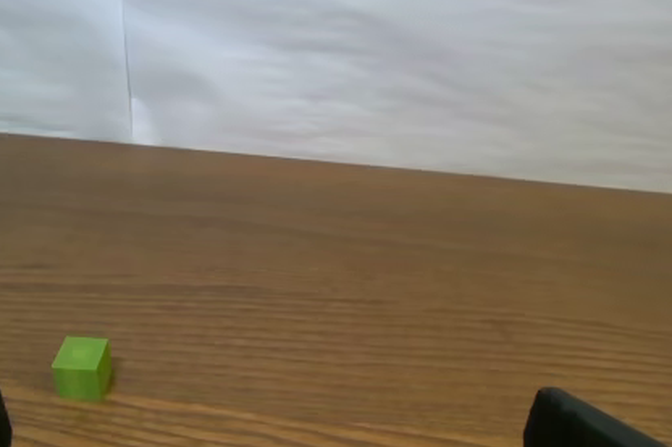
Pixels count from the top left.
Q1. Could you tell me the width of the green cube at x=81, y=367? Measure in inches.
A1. 1.3 inches.

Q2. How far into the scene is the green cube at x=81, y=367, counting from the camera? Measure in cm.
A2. 30.6 centimeters.

